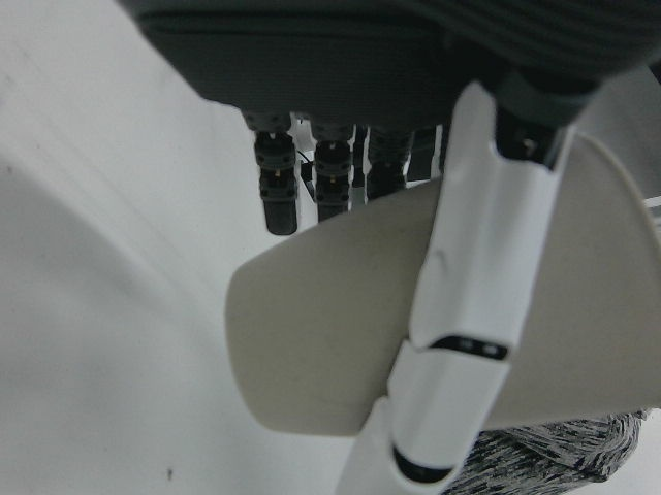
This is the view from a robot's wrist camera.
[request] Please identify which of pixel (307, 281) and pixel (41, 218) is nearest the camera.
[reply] pixel (307, 281)
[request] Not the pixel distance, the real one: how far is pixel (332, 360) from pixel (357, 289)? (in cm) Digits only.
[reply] 1.8
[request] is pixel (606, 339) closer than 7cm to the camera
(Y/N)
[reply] N
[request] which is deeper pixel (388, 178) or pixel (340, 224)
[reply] pixel (388, 178)
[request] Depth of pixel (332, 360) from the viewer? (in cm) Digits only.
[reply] 11.0
